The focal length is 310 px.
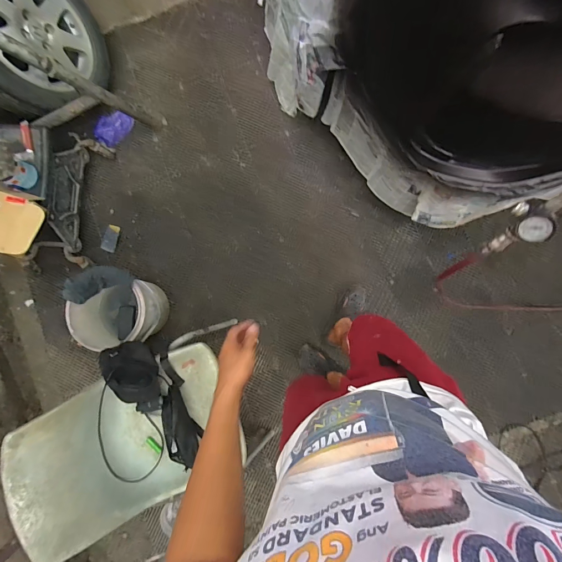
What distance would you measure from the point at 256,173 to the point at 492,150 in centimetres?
93.6

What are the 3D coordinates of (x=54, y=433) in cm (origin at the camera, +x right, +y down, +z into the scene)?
(-62.8, 42.2, 86.2)

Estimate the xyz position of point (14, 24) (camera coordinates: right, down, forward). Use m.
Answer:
(-0.957, -0.921, 1.118)

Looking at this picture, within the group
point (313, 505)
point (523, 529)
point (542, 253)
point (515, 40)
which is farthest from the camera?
point (542, 253)

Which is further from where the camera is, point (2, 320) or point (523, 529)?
point (2, 320)

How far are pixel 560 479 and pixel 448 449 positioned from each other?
5.084ft

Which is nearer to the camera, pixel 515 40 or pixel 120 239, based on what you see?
pixel 515 40

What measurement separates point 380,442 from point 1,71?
1.60 metres

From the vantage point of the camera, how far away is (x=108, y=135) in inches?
56.27

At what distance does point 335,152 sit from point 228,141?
19.94 inches

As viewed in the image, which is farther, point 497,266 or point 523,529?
point 497,266

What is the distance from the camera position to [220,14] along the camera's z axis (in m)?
1.48

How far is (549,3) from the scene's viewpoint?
1.940ft

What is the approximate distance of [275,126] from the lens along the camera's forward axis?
1.47 metres

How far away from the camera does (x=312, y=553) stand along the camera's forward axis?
230mm

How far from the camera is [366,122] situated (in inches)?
41.52

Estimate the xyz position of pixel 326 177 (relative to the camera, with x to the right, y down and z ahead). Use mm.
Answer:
(211, -486, 1458)

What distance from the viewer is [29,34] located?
1.16m

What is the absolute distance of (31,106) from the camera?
1.18 m

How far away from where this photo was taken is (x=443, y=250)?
1.39 m

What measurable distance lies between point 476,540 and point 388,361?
48.0 cm

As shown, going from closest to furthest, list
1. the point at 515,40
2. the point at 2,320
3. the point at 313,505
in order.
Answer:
the point at 313,505
the point at 515,40
the point at 2,320

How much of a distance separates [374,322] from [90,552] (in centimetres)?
174.5
